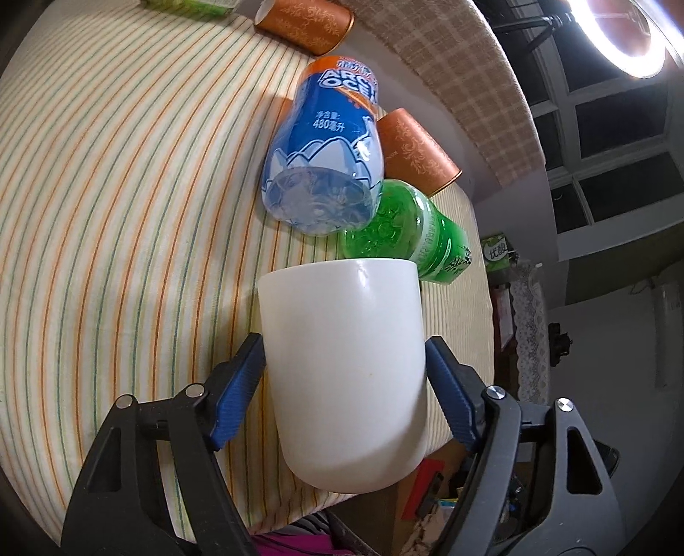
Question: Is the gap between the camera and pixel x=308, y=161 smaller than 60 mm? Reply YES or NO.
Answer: NO.

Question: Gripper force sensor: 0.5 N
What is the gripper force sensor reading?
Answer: 0.5 N

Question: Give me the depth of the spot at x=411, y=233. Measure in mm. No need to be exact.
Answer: 143 mm.

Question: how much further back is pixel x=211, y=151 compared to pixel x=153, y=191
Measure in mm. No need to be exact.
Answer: 27 mm.

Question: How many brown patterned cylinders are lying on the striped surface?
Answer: There are two brown patterned cylinders.

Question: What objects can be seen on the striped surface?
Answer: White cup, blue-labelled bottle, green bottle, brown patterned cylinders

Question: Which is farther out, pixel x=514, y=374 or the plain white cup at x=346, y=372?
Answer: Pixel x=514, y=374.

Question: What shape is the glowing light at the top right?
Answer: The glowing light is shaped like a ring.

